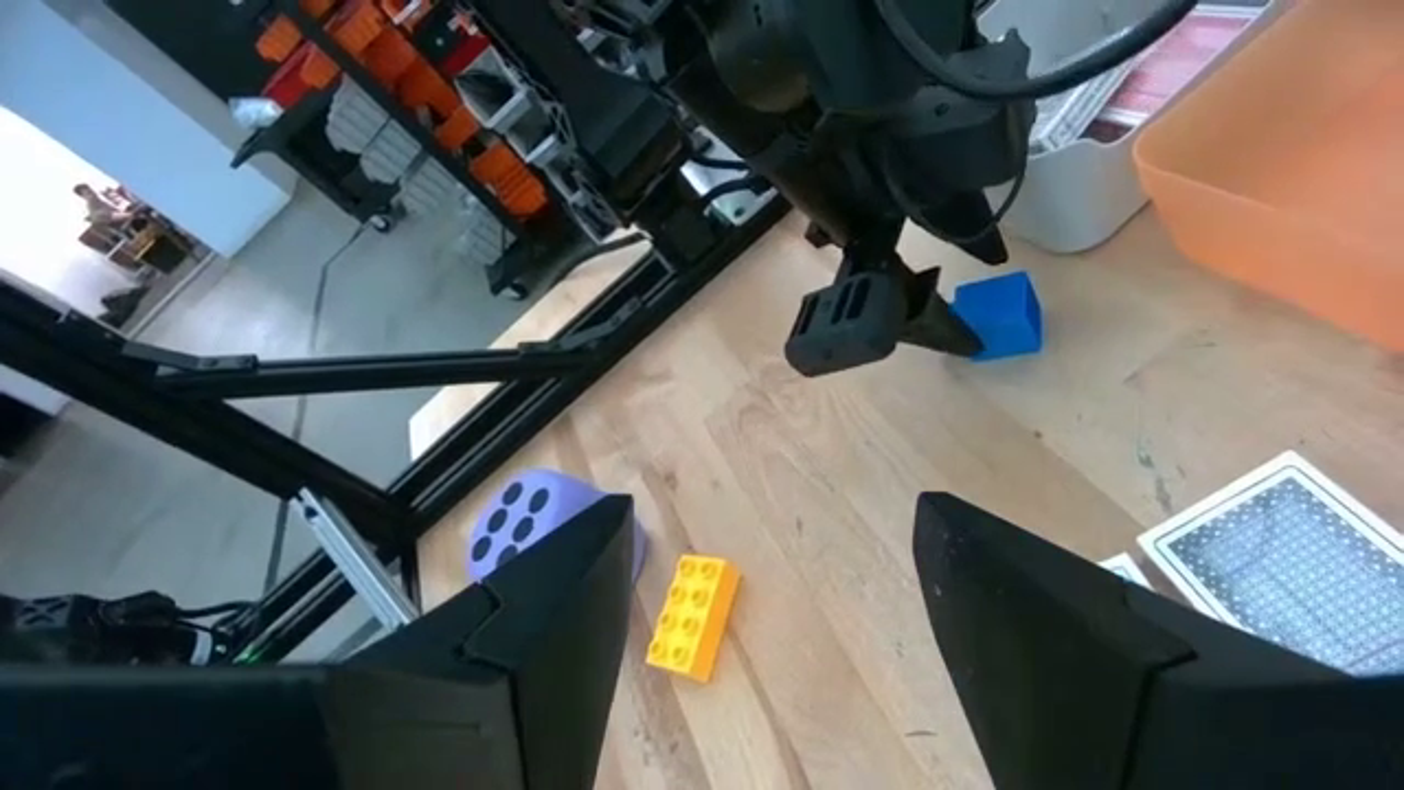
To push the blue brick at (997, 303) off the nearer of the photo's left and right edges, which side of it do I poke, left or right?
Left
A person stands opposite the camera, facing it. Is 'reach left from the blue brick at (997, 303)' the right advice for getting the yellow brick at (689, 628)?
No
